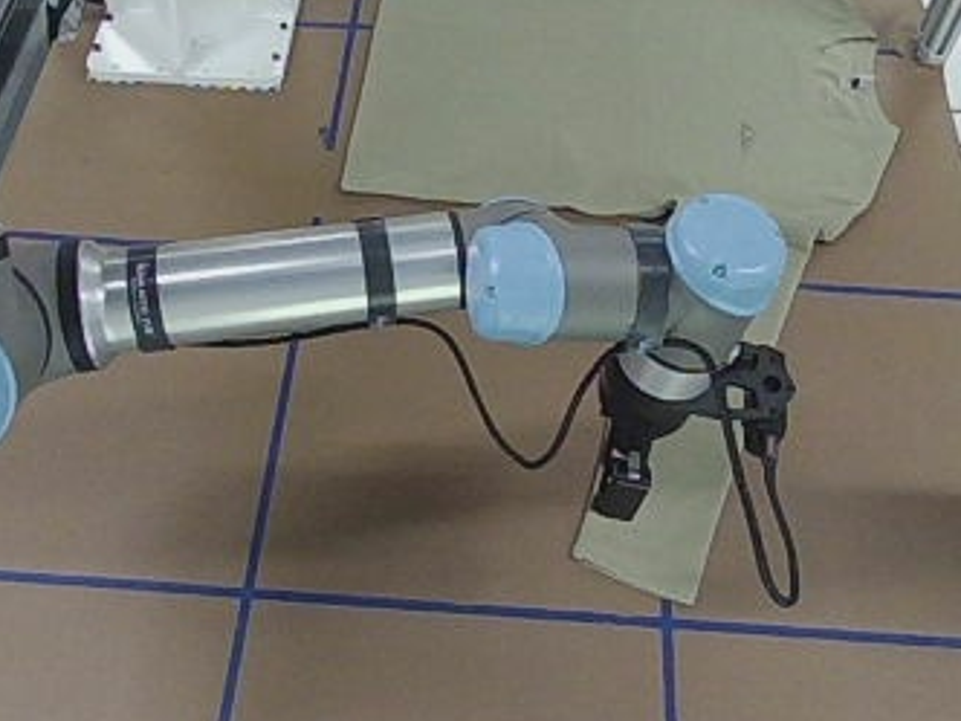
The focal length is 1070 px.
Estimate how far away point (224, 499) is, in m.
1.077
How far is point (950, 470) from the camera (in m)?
1.098
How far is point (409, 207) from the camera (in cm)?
129.5
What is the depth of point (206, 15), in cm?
141.0
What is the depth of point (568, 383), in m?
1.154
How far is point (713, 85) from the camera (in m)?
1.417
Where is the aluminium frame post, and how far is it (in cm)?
(933, 27), 138.1 cm
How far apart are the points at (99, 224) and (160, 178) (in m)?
0.096
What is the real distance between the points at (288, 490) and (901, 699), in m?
0.609
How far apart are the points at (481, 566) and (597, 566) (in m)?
0.112
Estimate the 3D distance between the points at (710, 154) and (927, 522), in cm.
51.2
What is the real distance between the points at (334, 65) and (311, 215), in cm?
26.0
